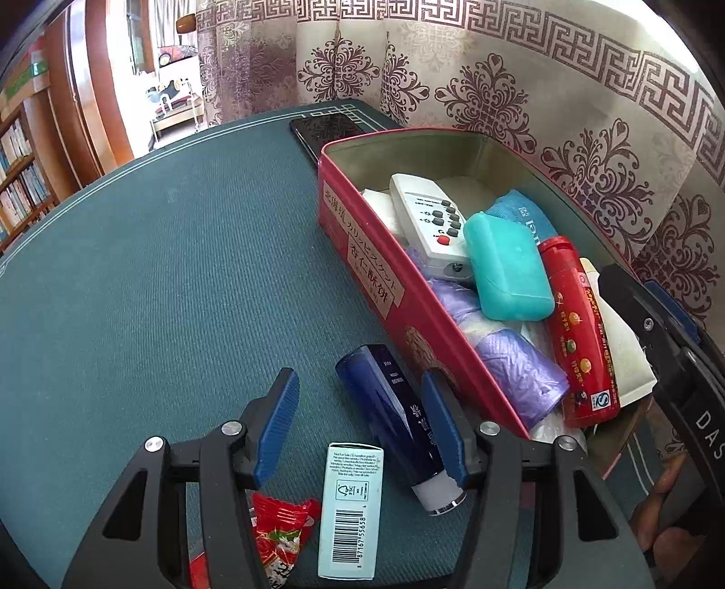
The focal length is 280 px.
**Where in the image do you see a white remote, and how far from the camera (in meters)? It may not be in the frame, in which case answer n/a.**
431,222, 0.143 metres

**how far apart the spot at 152,479 and the spot at 195,380
[meters]**
0.095 metres

**From this vantage point, how far off is the spot at 521,374, in meters?**
0.086 metres

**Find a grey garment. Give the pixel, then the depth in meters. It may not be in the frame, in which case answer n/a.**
n/a

**camera to the red tin box @ 363,254 distance pls
[meters]
It may not be in the frame, in which case answer n/a.**
0.149 metres

